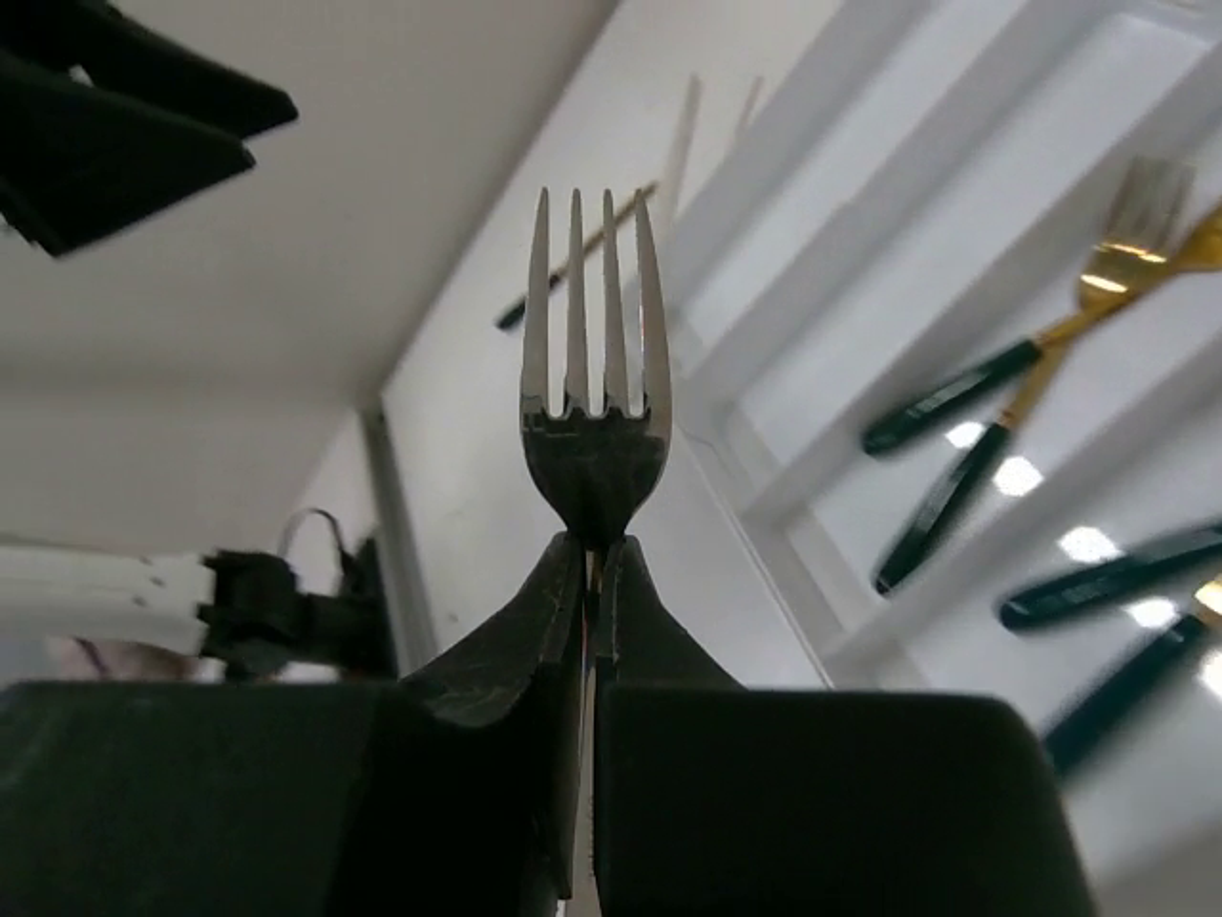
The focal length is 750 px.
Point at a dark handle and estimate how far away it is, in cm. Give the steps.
Pixel: (905, 421)
Opposite edges: (864, 447), (1034, 344)
Size in the image = √((1034 − 864)² + (447 − 344)²) = 199 px
Real size ≈ 7.9 cm
Depth = focal length × real size ÷ size in the image = 750 × 7.9 ÷ 199 = 29.8 cm
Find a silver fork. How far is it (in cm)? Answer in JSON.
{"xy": [596, 467], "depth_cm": 13.1}
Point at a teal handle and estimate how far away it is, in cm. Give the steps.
Pixel: (944, 505)
Opposite edges: (879, 590), (1002, 427)
Size in the image = √((1002 − 879)² + (590 − 427)²) = 204 px
Real size ≈ 8.3 cm
Depth = focal length × real size ÷ size in the image = 750 × 8.3 ÷ 204 = 30.5 cm
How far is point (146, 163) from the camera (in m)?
0.28
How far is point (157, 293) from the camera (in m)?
0.72
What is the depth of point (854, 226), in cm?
35.8
